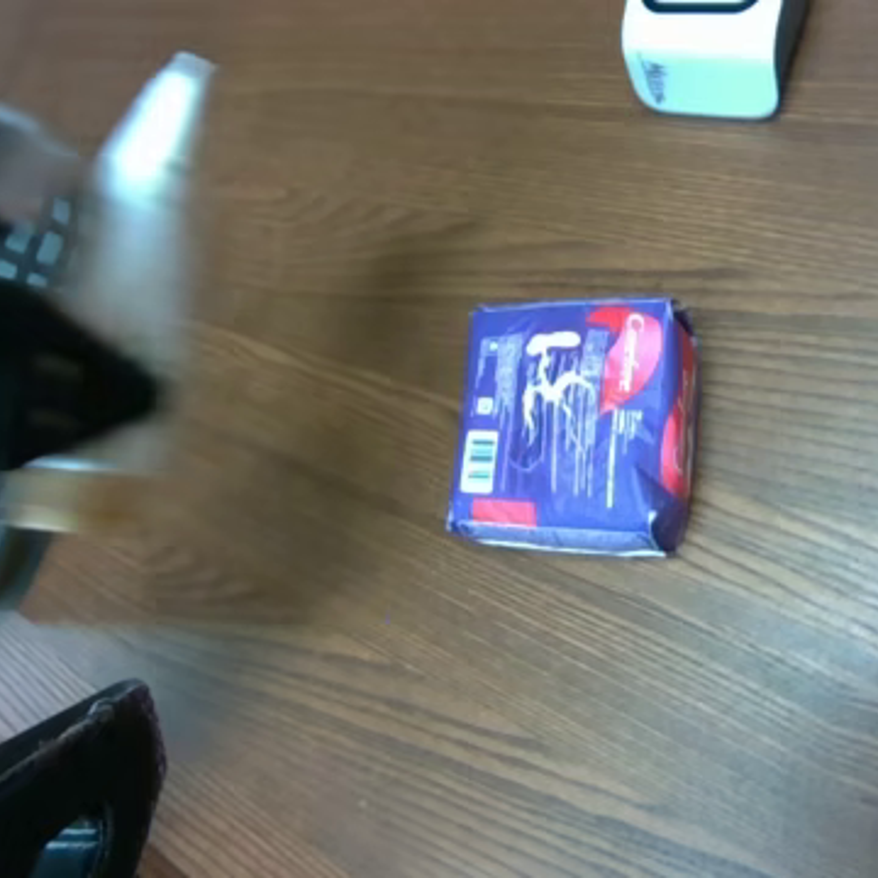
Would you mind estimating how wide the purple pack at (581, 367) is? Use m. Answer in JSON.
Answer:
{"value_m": 0.125}
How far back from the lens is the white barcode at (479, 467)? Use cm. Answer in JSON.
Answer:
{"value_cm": 42.3}
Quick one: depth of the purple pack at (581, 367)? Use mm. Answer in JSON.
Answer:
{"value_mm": 404}
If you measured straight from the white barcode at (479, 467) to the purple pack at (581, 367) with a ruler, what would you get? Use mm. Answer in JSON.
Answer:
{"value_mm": 77}
